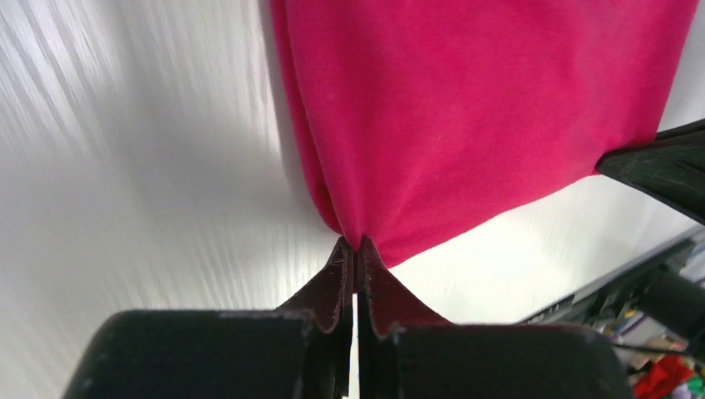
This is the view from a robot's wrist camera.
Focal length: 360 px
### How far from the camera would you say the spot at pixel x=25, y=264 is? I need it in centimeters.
10.6 cm

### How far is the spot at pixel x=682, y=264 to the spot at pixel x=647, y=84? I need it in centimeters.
40.5 cm

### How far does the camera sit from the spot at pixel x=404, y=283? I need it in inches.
8.0 in

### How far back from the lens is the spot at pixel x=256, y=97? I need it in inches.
4.6 in

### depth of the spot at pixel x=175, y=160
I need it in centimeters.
11.3 cm

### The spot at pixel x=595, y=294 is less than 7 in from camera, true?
no

